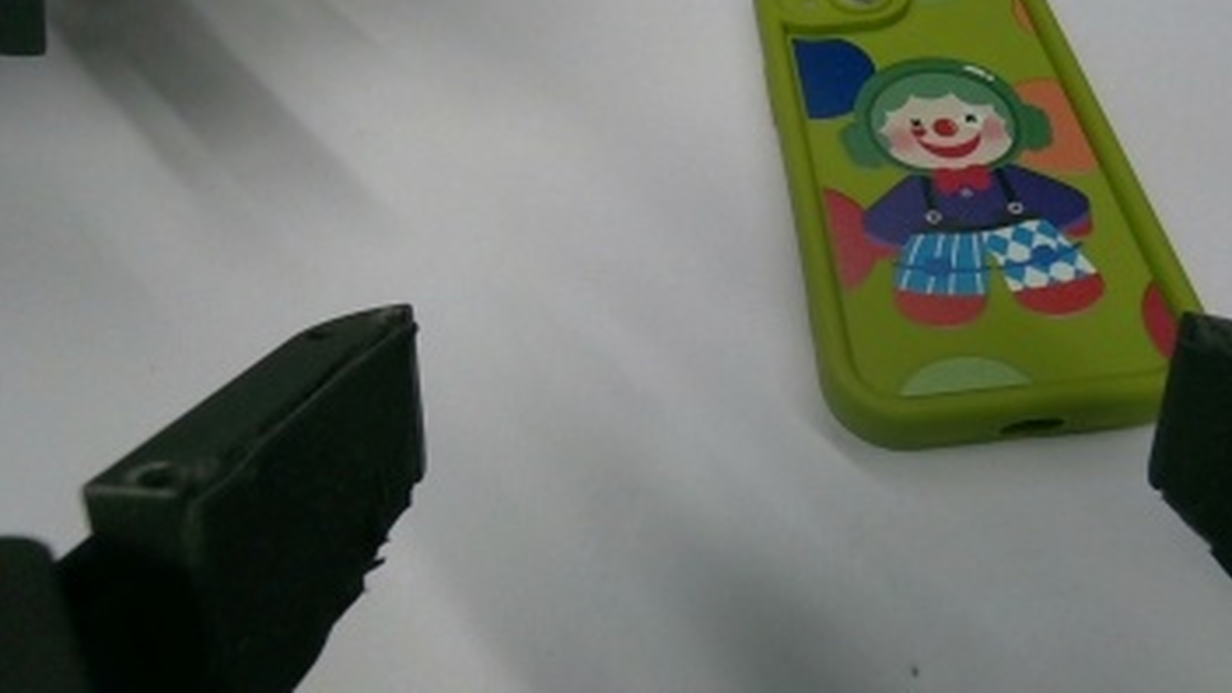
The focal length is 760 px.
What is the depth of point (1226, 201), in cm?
17.1
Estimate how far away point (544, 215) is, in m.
0.188
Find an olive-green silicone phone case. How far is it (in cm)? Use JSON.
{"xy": [1002, 295], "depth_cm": 15.3}
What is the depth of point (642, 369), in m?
0.163
